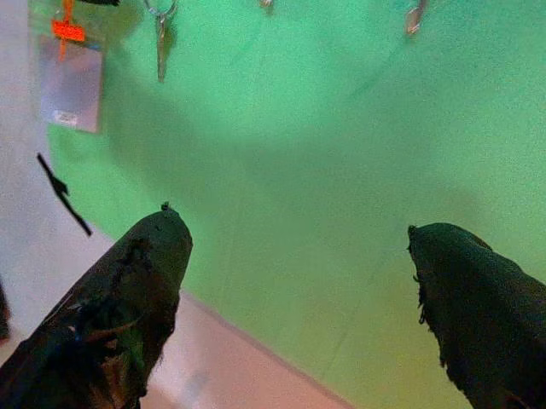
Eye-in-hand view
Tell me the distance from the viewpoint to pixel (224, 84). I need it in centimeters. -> 24.2 centimeters
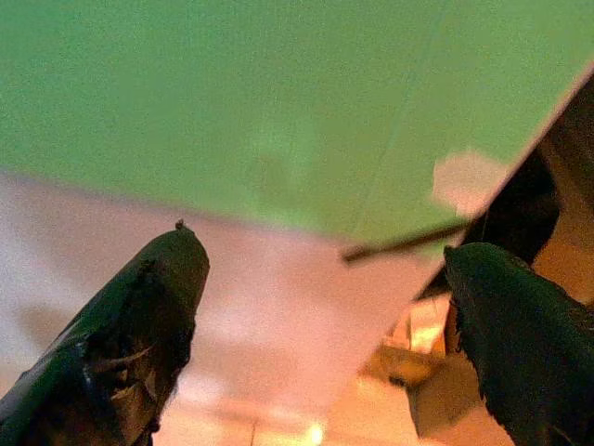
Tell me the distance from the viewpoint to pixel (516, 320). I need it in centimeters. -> 7.2 centimeters
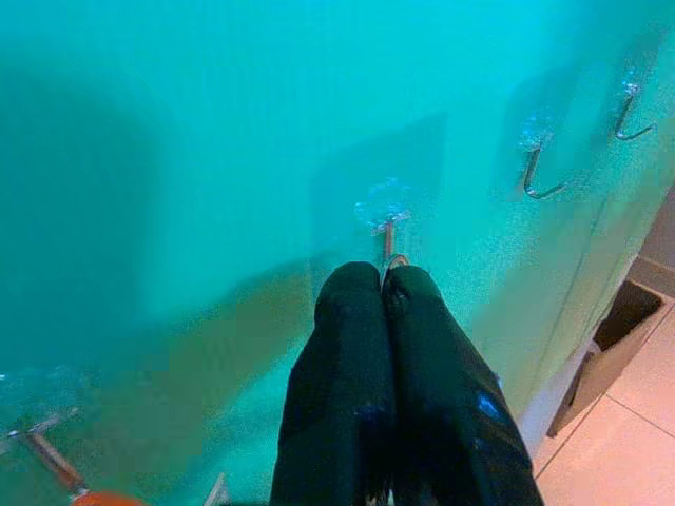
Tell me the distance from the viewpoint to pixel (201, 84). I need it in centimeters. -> 7.0 centimeters
